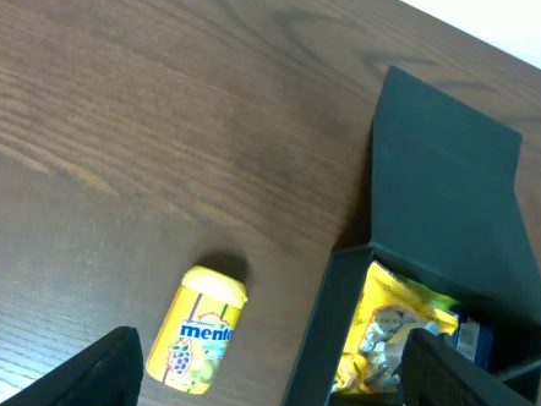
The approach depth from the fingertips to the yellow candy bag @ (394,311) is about 19.0 centimetres.
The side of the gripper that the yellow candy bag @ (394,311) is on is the right.
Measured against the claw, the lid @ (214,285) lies left.
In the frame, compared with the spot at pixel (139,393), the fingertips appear higher.
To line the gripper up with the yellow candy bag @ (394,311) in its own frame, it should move 10.6 centimetres to the right and 15.1 centimetres down.
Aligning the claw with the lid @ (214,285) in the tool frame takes 4.3 centimetres to the left and 12.2 centimetres down.
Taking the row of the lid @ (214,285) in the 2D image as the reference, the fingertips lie below it.
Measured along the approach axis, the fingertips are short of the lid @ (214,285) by 18.7 centimetres.
